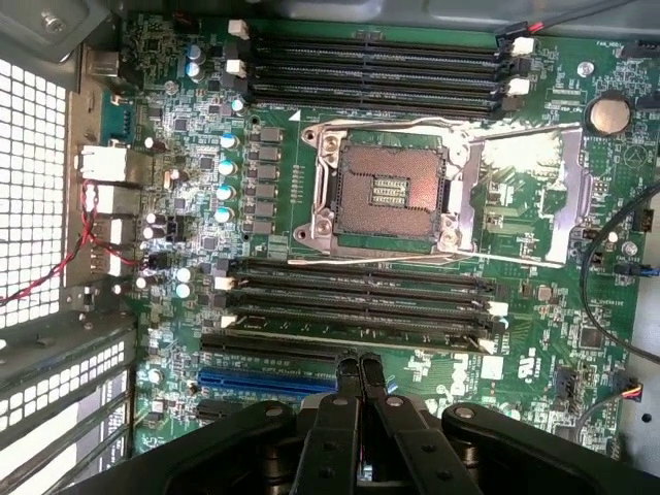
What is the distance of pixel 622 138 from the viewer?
0.217 m

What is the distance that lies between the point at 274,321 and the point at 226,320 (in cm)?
2.8

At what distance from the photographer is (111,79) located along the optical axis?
8.48 inches

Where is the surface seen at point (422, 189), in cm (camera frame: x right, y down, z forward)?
(5.1, -3.5, 22.4)

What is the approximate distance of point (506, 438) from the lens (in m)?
0.089

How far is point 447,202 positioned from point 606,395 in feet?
0.469

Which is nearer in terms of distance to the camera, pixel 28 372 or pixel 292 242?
pixel 28 372

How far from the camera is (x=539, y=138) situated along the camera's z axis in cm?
22.0

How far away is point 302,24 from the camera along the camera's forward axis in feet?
0.733

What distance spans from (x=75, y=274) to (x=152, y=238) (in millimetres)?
42

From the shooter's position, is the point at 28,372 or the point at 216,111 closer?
the point at 28,372

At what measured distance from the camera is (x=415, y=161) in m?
0.224

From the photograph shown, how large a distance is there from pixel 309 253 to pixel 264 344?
0.059 m

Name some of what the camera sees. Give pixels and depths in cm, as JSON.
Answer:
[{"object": "motherboard", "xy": [536, 340], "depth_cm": 22.8}]

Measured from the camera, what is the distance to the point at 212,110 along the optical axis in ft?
0.756

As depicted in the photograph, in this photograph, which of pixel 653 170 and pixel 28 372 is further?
pixel 653 170

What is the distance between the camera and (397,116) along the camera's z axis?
22.5 centimetres

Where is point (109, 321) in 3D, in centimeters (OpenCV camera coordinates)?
(-12.5, 4.0, 23.0)
